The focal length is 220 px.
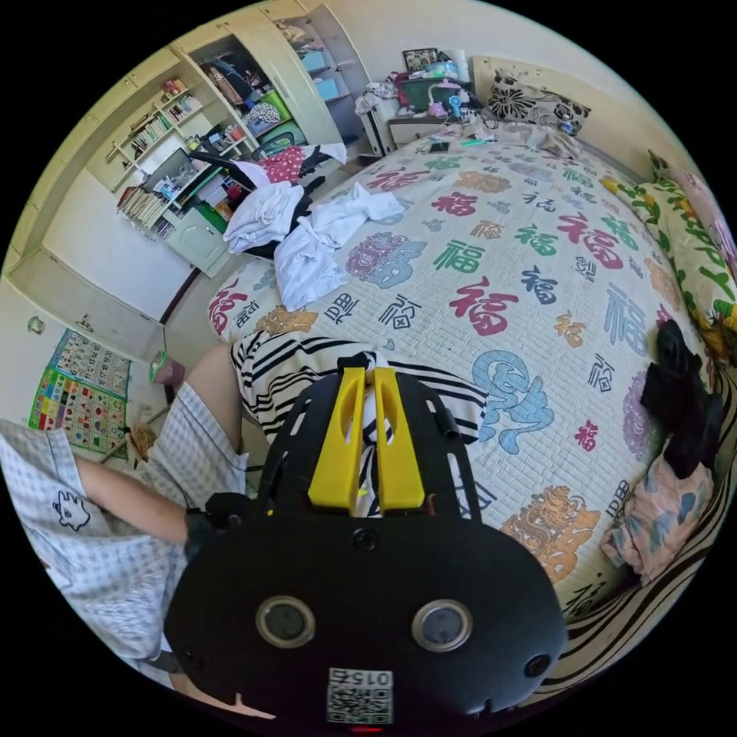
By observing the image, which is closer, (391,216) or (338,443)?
(338,443)

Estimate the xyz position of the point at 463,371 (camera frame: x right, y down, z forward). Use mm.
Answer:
(142, -5, 314)

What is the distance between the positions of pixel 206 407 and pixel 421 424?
0.481 meters

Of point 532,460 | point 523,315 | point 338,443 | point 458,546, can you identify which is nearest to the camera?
point 458,546

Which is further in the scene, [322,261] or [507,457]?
[322,261]

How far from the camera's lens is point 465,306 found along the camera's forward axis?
0.346 metres

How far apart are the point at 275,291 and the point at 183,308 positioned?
91.64 inches

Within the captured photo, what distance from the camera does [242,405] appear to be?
47.2cm

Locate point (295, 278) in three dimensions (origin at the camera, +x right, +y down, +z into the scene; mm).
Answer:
(-168, -215, 440)

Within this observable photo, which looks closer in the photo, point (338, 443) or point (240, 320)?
point (338, 443)

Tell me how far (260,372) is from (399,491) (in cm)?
42.0

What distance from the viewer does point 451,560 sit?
0.127ft

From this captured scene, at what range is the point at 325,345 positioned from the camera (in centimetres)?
38.7

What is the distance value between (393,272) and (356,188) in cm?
29.0

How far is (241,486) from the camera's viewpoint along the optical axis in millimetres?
362

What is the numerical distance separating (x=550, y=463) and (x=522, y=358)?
165mm

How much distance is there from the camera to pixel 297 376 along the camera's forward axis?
38.0cm

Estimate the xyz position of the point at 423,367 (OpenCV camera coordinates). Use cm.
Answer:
(8.0, -1.1, 32.4)

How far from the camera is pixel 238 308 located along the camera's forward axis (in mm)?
543

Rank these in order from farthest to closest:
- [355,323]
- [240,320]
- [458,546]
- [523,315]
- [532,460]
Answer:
[240,320] > [355,323] > [523,315] > [532,460] > [458,546]

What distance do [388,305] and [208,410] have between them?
432 mm

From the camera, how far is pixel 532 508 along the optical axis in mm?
222

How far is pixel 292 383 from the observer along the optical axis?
37.7 centimetres
